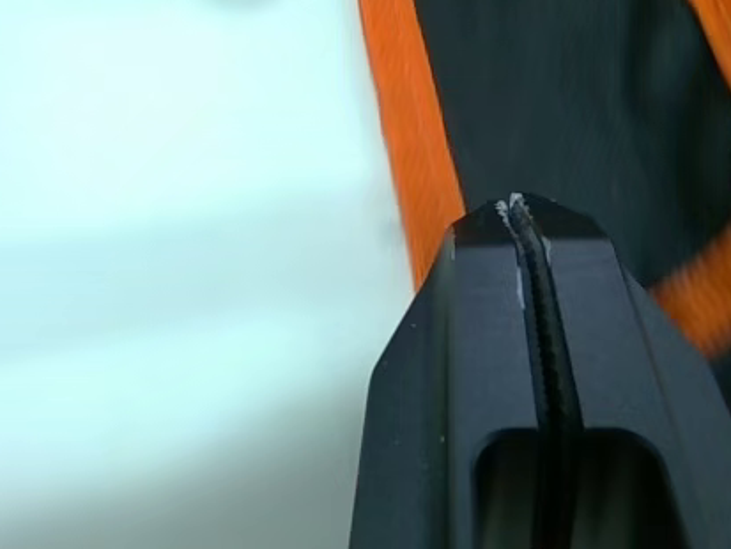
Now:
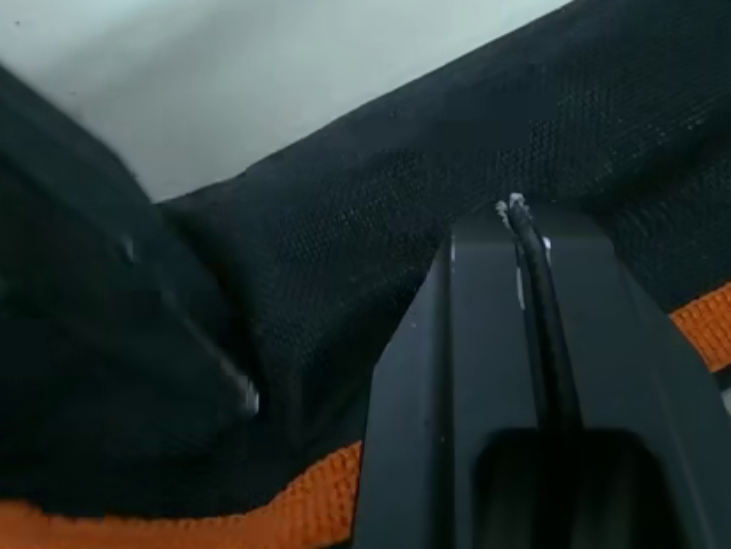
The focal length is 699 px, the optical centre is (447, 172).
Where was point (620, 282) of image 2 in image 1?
on the gripper
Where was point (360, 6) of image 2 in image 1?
out of view
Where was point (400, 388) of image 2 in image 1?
on the gripper
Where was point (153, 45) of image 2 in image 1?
out of view
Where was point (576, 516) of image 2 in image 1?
on the gripper
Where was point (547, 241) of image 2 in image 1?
on the gripper
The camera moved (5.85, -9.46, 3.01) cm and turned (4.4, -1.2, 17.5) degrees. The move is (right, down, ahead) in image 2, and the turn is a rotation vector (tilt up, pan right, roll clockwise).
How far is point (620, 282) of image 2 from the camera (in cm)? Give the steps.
Match in image 1: it moves with the camera, so can't triangulate
Estimated depth ≈ 7.3 cm
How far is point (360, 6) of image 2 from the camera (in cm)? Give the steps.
Match in image 1: out of view, so can't triangulate
Estimated depth ≈ 15.4 cm
